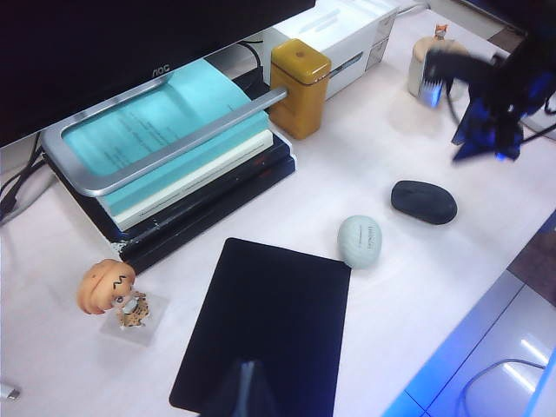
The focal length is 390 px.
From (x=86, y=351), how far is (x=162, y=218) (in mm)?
178

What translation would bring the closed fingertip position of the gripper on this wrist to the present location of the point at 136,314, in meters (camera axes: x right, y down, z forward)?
(-0.151, 0.075, 0.333)

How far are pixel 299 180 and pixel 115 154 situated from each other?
0.272 metres

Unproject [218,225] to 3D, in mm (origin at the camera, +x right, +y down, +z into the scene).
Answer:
(-98, 23, 574)

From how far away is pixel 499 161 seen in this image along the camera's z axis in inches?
27.00

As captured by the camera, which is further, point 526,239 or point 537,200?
point 537,200

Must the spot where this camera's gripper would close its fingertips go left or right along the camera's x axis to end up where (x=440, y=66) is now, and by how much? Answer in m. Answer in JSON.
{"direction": "right", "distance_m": 0.176}

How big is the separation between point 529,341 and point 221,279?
116.6cm

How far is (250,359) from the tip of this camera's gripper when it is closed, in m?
0.400

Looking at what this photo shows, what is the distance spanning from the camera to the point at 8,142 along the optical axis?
0.393 metres

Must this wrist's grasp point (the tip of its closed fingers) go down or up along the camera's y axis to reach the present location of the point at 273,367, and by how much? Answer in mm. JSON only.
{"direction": "down", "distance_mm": 148}

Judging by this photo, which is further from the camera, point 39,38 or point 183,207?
point 183,207

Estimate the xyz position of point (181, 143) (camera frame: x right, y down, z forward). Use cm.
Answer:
(-13.7, -8.7, 51.9)

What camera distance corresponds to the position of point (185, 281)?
521mm

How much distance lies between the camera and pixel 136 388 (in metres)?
0.445

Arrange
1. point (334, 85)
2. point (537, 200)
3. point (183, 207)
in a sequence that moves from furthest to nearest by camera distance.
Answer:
point (334, 85) > point (537, 200) > point (183, 207)

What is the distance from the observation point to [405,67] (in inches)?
32.39

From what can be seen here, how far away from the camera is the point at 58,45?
36.8 cm

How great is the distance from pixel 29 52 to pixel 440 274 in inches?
21.20

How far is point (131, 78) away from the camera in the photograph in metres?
0.446

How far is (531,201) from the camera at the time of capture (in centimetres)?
63.9

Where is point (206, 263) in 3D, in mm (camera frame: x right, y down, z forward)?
(-108, 74, 538)

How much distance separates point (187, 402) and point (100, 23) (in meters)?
0.404

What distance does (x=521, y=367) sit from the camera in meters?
1.203

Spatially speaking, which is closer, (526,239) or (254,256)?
(254,256)

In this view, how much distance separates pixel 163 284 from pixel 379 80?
57.0 cm

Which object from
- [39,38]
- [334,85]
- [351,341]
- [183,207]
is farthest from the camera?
[334,85]
